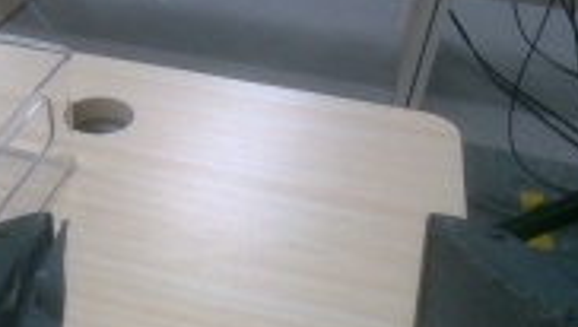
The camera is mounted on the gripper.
Between point (x=122, y=39) and point (x=557, y=42), how much farther out is the latter, in cm?
33
In this picture, how far from the camera is point (x=570, y=300), in cm?
8
What's the distance from my viewpoint to point (x=84, y=46), in cm?
186
Nearer to camera: point (x=211, y=261), or point (x=360, y=74)?
point (x=211, y=261)
Are the camera and point (x=373, y=90) separated by more than 400 cm?
no
